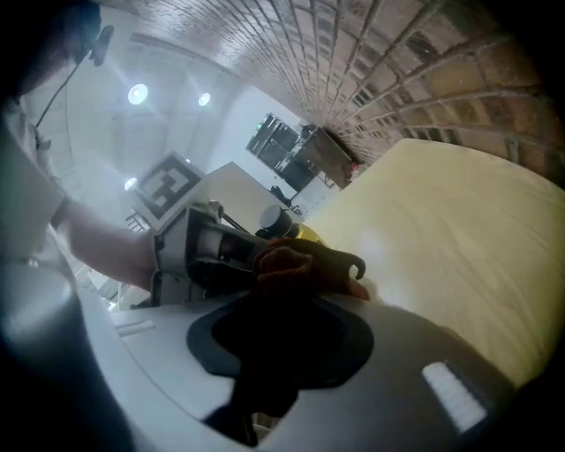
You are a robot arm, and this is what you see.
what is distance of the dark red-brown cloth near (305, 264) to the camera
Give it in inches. Roughly 3.7 in.
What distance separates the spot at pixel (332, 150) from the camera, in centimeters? 161.2 cm or so.
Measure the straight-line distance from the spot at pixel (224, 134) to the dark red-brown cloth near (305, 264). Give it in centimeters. It comes to 623.0 cm.
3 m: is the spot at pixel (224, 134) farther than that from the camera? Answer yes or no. Yes.
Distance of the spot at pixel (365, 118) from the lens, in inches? Roughly 18.5 in.
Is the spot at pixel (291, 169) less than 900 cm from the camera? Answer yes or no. Yes.
